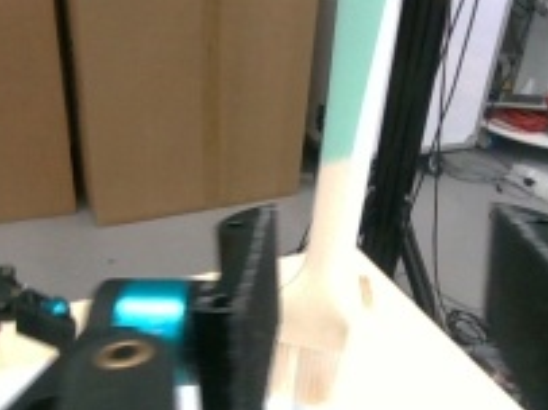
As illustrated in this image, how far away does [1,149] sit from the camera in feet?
5.80

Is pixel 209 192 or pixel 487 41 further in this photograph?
pixel 487 41

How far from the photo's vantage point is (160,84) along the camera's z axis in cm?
178.3

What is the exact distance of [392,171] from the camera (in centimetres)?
144.6

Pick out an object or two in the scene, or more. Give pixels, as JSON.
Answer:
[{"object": "spatula", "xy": [346, 152]}]

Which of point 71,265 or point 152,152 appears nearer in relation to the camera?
point 71,265

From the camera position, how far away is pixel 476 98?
7.998 ft

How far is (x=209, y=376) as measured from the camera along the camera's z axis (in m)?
0.08

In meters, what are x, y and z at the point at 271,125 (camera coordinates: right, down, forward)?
(-0.003, -0.269, 2.021)

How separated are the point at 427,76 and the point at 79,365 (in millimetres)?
1353

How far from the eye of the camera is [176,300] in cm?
7.9

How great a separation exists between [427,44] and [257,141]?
2.787 feet

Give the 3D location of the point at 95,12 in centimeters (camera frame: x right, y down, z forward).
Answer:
(-46.4, -50.8, 161.3)

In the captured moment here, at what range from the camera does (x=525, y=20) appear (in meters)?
2.73

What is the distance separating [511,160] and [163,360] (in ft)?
9.51

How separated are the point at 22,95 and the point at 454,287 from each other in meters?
1.38

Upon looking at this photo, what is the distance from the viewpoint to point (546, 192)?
2.42 meters
